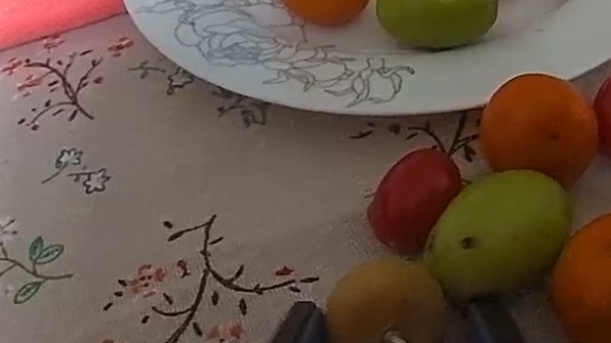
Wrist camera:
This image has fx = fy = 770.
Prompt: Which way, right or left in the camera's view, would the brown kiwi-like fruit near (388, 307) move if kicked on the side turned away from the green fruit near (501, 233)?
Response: right

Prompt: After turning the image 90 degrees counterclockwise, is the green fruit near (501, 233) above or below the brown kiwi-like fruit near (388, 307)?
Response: above

